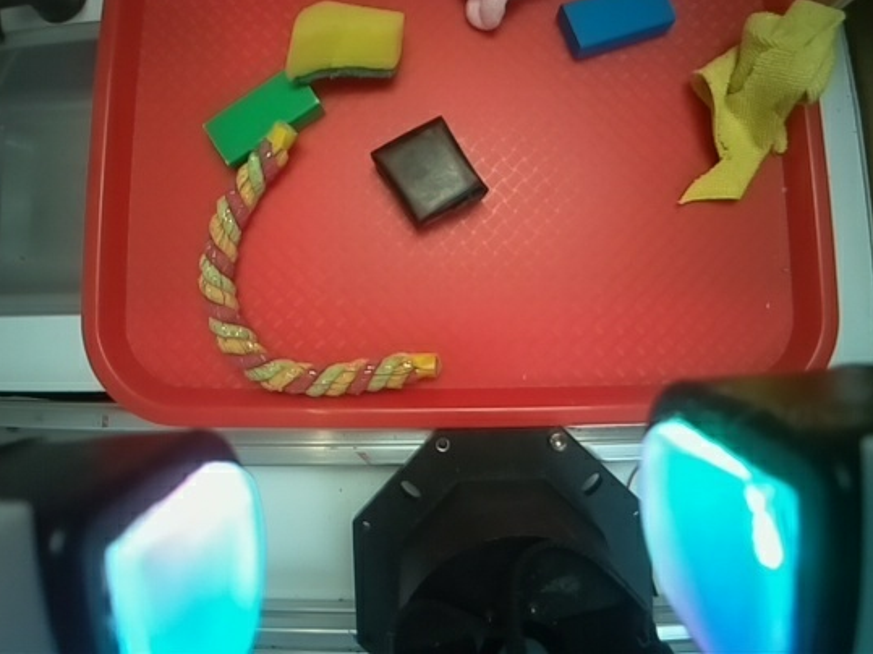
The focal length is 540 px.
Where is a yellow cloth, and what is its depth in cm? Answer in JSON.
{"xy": [760, 97], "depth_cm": 29.0}
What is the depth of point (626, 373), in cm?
30.6
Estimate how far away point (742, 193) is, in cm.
31.2
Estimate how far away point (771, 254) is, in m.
0.31
